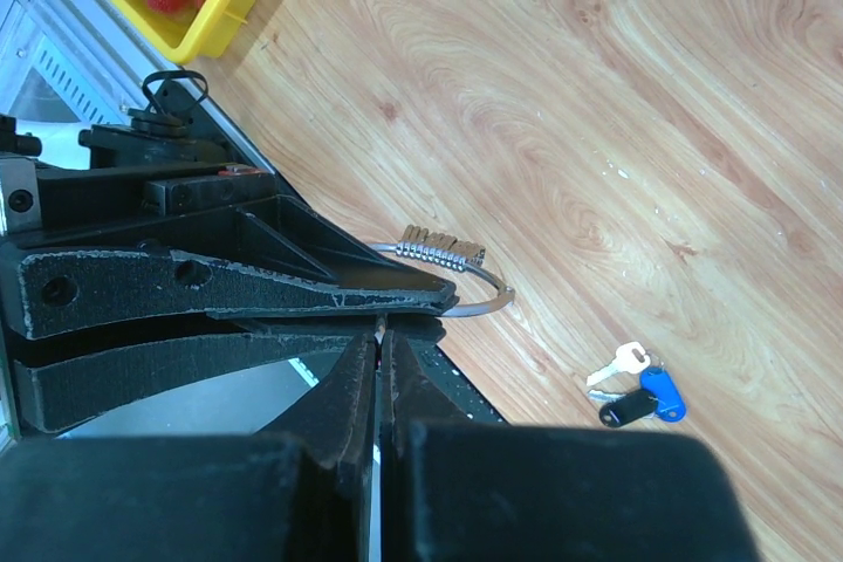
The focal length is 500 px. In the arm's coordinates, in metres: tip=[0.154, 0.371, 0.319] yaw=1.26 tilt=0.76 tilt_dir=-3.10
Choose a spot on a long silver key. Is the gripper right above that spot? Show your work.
Long silver key: at (631, 362)
Spot straight below the gripper: (485, 240)
Gap right in the image ≈ 0.122 m
Gap up in the image ≈ -0.097 m
Image right, in the arm's axes = (cos(yaw), sin(yaw)) = (cos(1.26), sin(1.26)) = (0.306, 0.952)
Image up, in the arm's axes = (-sin(yaw), cos(yaw)) = (-0.952, 0.306)
Move = gap right * image right + gap up * image up = 0.122 * (0.306, 0.952) + (-0.097) * (-0.952, 0.306) = (0.130, 0.086) m
Goal = tip + move = (0.154, 0.371) + (0.130, 0.086) = (0.284, 0.457) m
Length of the move = sqrt(0.130^2 + 0.086^2) = 0.156 m
Lined up (within 0.02 m)? 0.156 >= 0.02, so no
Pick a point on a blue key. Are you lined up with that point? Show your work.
Blue key: at (656, 379)
Spot straight below the gripper: (485, 240)
Gap right in the image ≈ 0.141 m
Gap up in the image ≈ -0.110 m
Image right, in the arm's axes = (cos(yaw), sin(yaw)) = (cos(1.26), sin(1.26)) = (0.306, 0.952)
Image up, in the arm's axes = (-sin(yaw), cos(yaw)) = (-0.952, 0.306)
Move = gap right * image right + gap up * image up = 0.141 * (0.306, 0.952) + (-0.110) * (-0.952, 0.306) = (0.148, 0.101) m
Goal = tip + move = (0.154, 0.371) + (0.148, 0.101) = (0.302, 0.472) m
Length of the move = sqrt(0.148^2 + 0.101^2) = 0.179 m
Lined up (within 0.02 m)? 0.179 >= 0.02, so no
